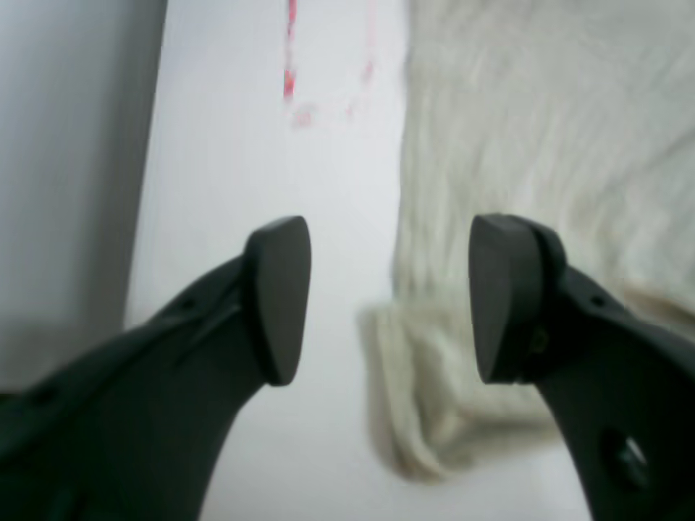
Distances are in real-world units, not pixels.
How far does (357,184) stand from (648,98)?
0.776 feet

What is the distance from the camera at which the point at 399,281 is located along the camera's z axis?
0.305 meters

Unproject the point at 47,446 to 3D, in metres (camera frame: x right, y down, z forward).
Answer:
(-0.037, 0.023, 0.053)

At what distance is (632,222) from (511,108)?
0.131 m

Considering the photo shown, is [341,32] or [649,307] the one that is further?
[341,32]

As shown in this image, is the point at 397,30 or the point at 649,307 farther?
the point at 397,30

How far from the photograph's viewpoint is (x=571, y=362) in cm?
7.5

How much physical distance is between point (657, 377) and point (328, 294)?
27.8cm

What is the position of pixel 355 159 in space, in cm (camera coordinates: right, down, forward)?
(0.9, -8.9, 35.1)

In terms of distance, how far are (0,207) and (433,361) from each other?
1.558 ft

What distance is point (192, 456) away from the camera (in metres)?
0.077

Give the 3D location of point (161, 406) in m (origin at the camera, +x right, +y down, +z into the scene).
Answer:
(-0.031, 0.025, 0.070)

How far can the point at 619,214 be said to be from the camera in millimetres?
256

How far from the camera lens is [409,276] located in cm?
30.3

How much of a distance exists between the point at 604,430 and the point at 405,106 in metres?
0.328

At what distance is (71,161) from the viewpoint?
51.4cm

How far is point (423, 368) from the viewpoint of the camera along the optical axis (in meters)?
0.280

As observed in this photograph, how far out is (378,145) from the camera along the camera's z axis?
34.7 centimetres

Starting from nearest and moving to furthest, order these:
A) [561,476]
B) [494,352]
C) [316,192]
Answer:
1. [494,352]
2. [561,476]
3. [316,192]

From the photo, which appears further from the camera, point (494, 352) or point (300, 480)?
point (300, 480)

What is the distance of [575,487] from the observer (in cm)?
22.3

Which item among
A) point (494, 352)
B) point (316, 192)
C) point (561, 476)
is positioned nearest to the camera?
point (494, 352)
